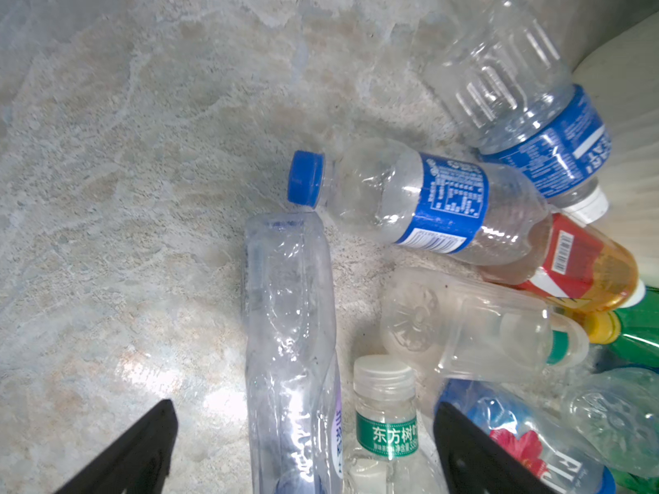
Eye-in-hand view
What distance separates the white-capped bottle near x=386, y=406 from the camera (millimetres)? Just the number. 180
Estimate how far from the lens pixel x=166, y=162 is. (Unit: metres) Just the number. 0.167
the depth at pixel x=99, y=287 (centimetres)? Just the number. 15.5
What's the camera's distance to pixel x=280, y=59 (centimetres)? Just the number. 19.0
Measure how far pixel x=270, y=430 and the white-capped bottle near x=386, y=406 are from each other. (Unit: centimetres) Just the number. 7.7
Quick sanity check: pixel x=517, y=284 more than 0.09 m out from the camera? yes
